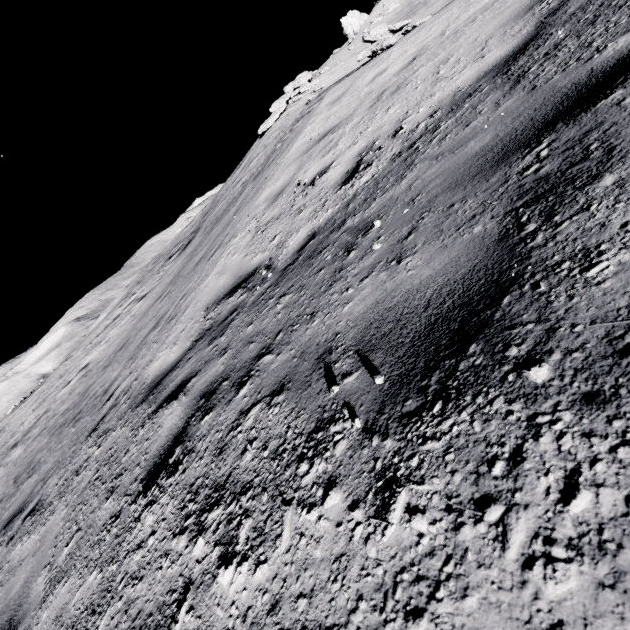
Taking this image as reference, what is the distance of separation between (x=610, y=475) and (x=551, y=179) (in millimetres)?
1296

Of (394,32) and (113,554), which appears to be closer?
(113,554)

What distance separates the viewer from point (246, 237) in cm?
592

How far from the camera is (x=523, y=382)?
0.86 m

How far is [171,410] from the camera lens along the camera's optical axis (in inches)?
116

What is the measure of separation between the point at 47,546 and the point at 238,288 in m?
3.49

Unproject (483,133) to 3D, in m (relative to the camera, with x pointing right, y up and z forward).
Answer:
(1.27, 1.38, 2.43)

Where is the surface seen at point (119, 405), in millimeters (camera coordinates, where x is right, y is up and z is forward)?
(-3119, -1442, 5079)

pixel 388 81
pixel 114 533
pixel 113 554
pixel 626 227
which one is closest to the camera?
pixel 626 227

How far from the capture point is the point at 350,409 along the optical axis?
1260mm

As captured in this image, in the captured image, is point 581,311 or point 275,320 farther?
point 275,320

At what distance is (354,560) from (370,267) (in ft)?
5.22

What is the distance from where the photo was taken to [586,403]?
728mm

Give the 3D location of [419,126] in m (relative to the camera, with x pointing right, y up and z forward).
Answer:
(1.33, 2.41, 4.09)

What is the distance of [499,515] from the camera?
71cm

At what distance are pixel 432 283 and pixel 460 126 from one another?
2.35 metres

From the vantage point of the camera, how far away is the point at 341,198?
4.27m

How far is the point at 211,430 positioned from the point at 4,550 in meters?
5.26

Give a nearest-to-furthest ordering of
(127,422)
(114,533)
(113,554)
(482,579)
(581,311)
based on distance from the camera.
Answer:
(482,579)
(581,311)
(113,554)
(114,533)
(127,422)

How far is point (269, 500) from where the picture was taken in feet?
4.19

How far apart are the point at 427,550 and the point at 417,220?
6.05 feet

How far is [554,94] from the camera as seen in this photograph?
2037mm

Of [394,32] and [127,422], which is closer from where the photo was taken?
[127,422]
